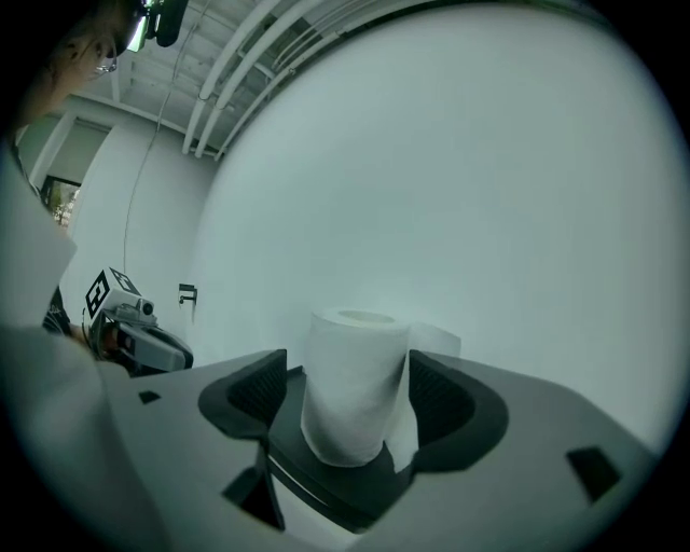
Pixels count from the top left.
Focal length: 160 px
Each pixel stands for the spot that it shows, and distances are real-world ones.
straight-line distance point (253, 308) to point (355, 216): 254 millimetres
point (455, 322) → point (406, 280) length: 53 millimetres
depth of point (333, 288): 183 millimetres
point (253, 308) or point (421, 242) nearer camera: Point (421, 242)
